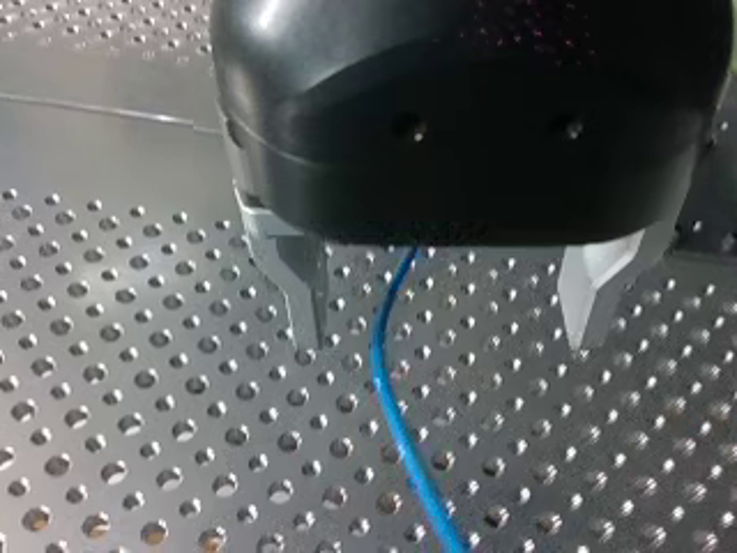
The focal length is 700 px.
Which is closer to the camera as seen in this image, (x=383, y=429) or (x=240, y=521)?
(x=240, y=521)

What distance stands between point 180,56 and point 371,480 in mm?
285

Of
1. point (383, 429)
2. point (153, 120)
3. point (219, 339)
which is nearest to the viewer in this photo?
point (383, 429)

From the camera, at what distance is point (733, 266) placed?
0.354 meters

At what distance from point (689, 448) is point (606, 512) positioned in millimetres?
52

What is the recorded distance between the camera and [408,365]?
297mm

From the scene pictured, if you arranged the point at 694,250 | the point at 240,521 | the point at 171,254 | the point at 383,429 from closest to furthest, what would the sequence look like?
1. the point at 240,521
2. the point at 383,429
3. the point at 171,254
4. the point at 694,250

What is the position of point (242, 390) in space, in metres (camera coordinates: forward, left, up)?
(0.285, 0.051, -0.046)

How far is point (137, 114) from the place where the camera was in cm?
38.7

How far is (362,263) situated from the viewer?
33.2cm

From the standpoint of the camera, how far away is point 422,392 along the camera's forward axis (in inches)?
11.53

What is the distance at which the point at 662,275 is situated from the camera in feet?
1.133

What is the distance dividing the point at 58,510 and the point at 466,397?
0.159 metres

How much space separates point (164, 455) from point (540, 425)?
14.9 centimetres

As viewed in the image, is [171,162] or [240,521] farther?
[171,162]

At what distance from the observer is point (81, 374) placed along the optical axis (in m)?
0.281

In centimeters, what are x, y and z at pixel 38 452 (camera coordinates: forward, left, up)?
(25.9, 12.0, -6.4)

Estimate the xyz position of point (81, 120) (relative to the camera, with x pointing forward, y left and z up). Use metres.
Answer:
(0.379, 0.151, 0.082)

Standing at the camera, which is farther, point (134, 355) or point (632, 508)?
point (134, 355)

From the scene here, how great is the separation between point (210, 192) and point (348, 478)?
165mm

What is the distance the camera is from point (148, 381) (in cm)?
28.5

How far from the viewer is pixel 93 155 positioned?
1.188ft

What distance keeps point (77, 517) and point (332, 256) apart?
0.152 m
